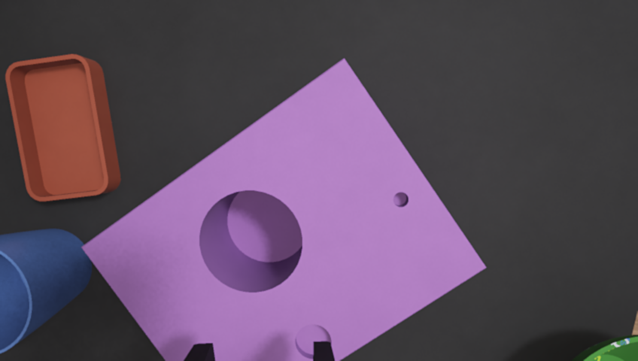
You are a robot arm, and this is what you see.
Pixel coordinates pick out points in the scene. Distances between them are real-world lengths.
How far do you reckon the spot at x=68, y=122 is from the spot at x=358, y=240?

Approximately 16.4 cm.

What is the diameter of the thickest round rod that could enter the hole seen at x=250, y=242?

Approximately 4.0 cm.

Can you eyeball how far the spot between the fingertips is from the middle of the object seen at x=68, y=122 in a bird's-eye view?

Approximately 13.7 cm.

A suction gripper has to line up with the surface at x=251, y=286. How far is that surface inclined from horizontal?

Approximately 90 degrees.

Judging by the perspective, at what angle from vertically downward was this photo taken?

Approximately 6 degrees.

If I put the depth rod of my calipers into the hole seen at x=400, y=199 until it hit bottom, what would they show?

Approximately 0.5 cm.

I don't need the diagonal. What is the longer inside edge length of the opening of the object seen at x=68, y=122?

Approximately 6.5 cm.

